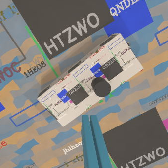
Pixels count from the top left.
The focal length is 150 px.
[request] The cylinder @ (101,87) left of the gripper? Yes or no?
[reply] No
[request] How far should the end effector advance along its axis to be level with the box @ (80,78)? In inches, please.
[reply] 7.7 in
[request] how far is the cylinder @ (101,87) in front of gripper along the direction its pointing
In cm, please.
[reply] 16.3 cm
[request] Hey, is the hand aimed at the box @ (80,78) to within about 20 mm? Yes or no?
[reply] No
